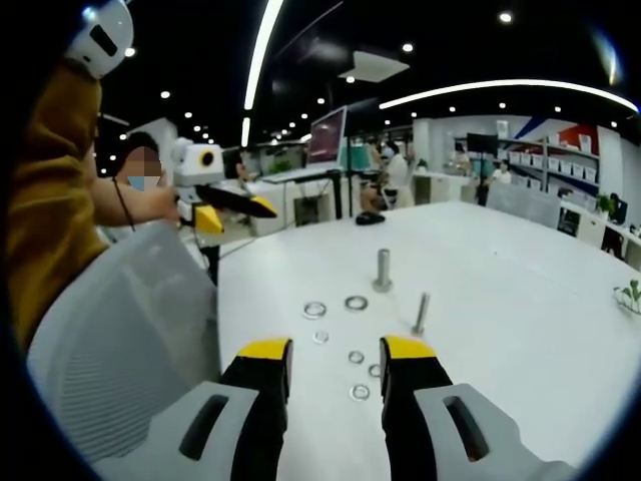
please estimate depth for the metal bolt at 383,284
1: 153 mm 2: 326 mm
2
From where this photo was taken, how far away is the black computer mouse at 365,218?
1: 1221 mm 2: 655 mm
2
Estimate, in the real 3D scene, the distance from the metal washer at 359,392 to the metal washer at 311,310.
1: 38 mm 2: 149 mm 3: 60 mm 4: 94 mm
2
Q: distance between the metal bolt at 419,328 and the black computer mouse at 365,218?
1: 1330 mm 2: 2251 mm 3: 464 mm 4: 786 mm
3
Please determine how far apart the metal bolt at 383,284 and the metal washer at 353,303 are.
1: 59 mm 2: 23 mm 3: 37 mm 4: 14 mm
1
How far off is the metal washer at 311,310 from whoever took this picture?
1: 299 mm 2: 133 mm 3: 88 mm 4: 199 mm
1
